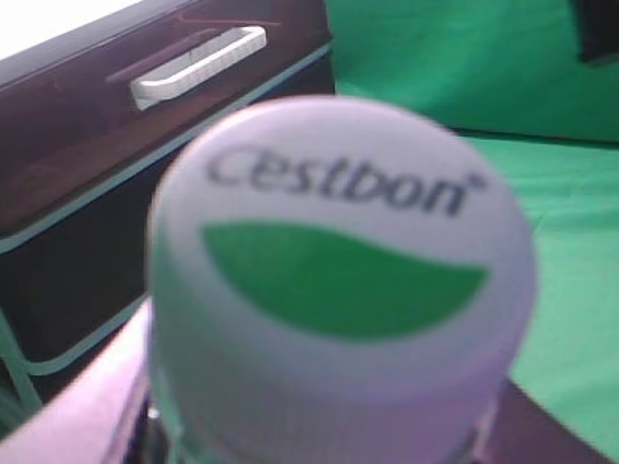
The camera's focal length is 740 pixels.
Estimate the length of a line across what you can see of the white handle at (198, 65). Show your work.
Actual span ≈ 10.3 cm
Edge pixels: (135, 99), (264, 31)
Span in pixels = √((264 − 135)² + (99 − 31)²) = 146 px
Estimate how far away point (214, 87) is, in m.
0.530
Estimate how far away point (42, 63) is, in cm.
43.1
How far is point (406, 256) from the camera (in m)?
0.062
